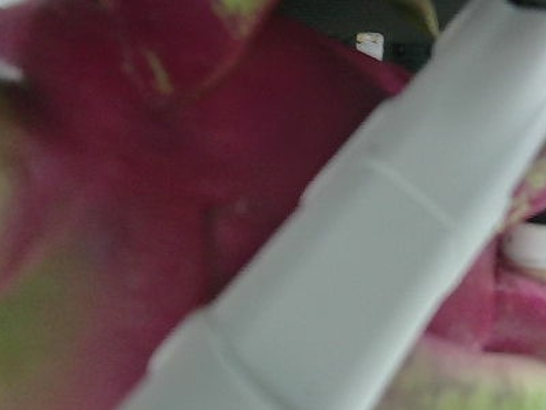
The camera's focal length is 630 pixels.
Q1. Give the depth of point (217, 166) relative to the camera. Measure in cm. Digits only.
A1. 9.1

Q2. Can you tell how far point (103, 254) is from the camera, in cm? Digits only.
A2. 8.9

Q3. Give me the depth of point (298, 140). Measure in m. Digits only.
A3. 0.091

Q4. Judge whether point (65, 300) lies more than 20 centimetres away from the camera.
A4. No

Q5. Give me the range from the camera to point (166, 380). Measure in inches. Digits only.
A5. 2.8

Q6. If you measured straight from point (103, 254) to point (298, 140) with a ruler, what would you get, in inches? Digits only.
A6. 1.2

